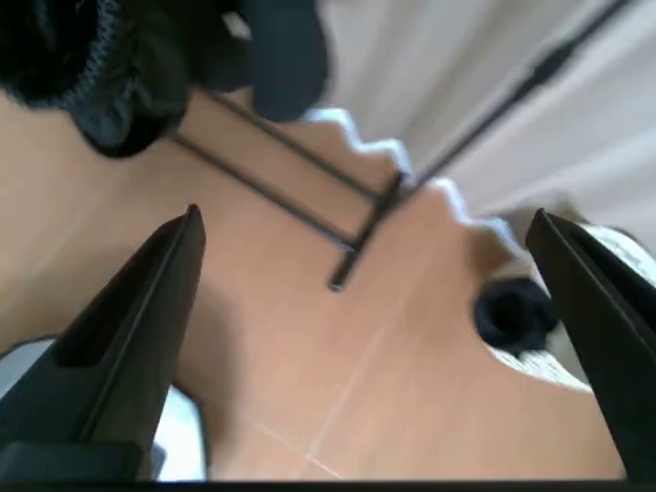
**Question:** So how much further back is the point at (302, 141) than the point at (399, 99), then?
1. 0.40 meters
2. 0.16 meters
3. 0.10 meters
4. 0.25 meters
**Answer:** 4

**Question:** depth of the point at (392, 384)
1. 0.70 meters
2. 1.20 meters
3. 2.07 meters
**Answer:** 2

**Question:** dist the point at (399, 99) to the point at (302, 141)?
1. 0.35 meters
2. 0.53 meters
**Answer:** 1

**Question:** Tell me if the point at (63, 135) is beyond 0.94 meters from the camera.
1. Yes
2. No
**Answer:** 1

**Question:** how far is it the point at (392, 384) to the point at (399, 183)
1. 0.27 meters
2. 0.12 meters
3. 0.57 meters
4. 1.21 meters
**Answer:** 3

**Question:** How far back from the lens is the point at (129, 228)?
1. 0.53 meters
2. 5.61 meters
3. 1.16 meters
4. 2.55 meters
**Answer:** 3

